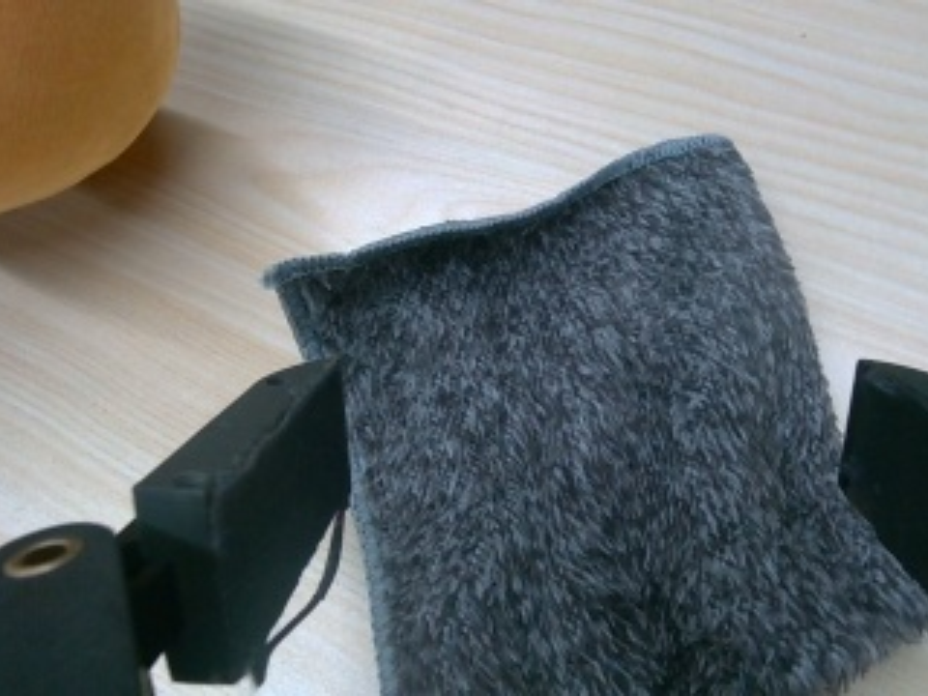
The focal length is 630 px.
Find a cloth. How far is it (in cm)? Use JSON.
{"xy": [578, 349], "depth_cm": 16.4}
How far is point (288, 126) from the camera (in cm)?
23.8
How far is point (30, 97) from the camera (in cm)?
16.4
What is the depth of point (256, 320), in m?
0.203
